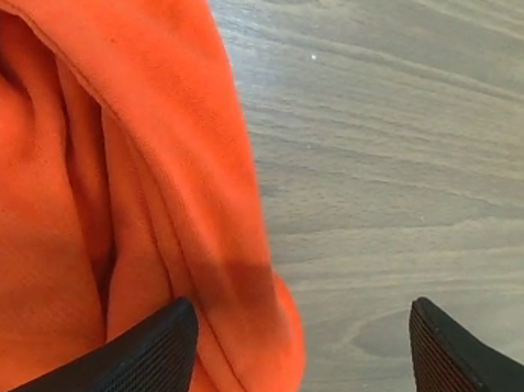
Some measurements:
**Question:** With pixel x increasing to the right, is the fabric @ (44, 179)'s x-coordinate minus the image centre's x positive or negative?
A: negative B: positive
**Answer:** A

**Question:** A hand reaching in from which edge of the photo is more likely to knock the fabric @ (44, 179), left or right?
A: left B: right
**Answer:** A

